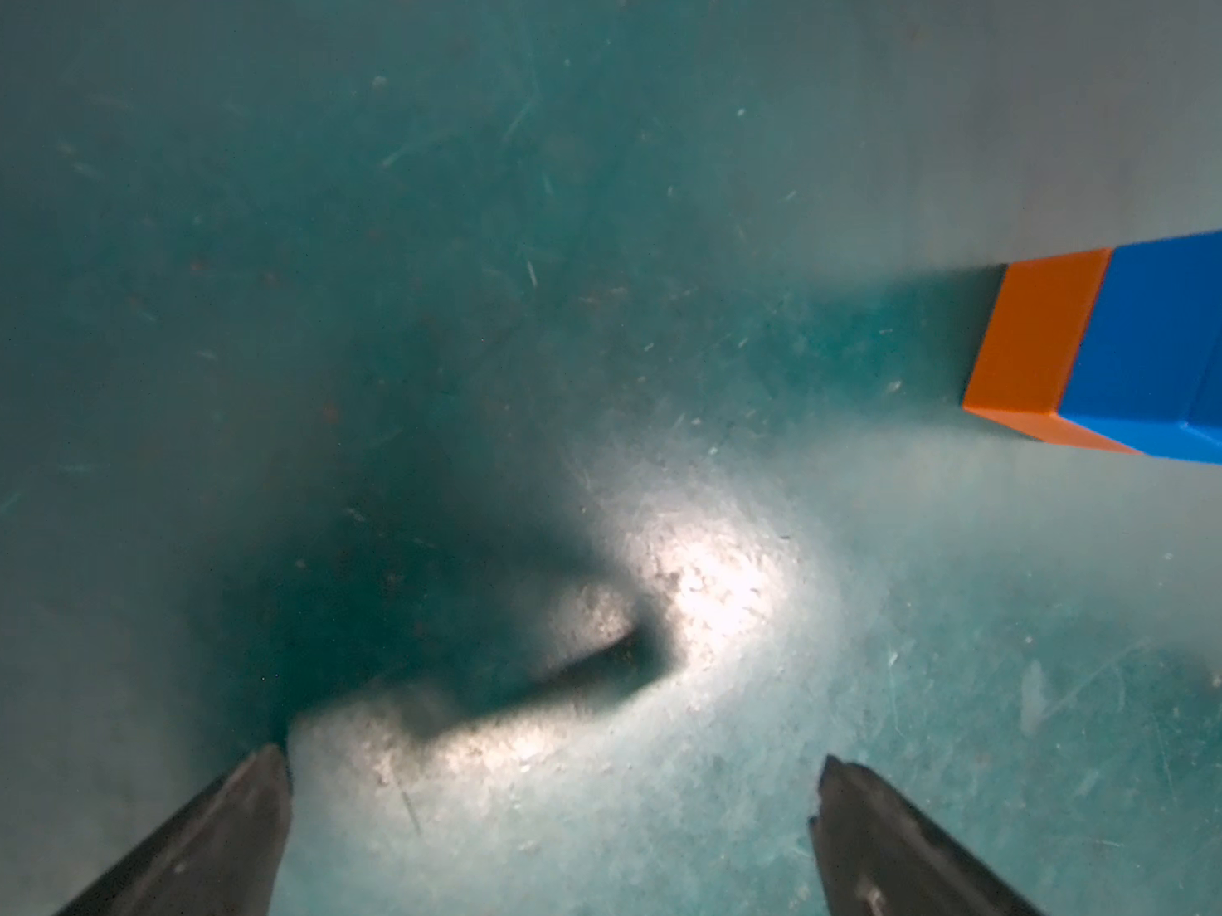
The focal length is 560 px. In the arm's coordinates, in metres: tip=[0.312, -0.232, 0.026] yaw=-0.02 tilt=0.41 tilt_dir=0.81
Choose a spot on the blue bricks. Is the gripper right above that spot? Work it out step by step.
Blue bricks: pixel (1188, 344)
Spot straight below the gripper: (533, 743)
Error right in the image ≈ 0.104 m
Error up in the image ≈ 0.070 m
Image right, in the arm's axes = (cos(yaw), sin(yaw)) = (cos(-0.02), sin(-0.02)) = (1.000, -0.020)
Image up, in the arm's axes = (-sin(yaw), cos(yaw)) = (0.020, 1.000)
Move = error right · image right + error up · image up = 0.104 · (1.000, -0.020) + 0.070 · (0.020, 1.000) = (0.105, 0.068) m
New position = tip + move = (0.312, -0.232) + (0.105, 0.068) = (0.417, -0.164) m
Distance to move = √(0.105² + 0.068²) = 0.125 m
Lined up (within 0.02 m)? 0.125 ≥ 0.02, so no
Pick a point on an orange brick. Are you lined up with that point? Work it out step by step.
Orange brick: pixel (1030, 344)
Spot straight below the gripper: (533, 743)
Error right in the image ≈ 0.102 m
Error up in the image ≈ 0.072 m
Image right, in the arm's axes = (cos(yaw), sin(yaw)) = (cos(-0.02), sin(-0.02)) = (1.000, -0.020)
Image up, in the arm's axes = (-sin(yaw), cos(yaw)) = (0.020, 1.000)
Move = error right · image right + error up · image up = 0.102 · (1.000, -0.020) + 0.072 · (0.020, 1.000) = (0.103, 0.070) m
New position = tip + move = (0.312, -0.232) + (0.103, 0.070) = (0.415, -0.162) m
Distance to move = √(0.103² + 0.070²) = 0.125 m
Lined up (within 0.02 m)? 0.125 ≥ 0.02, so no
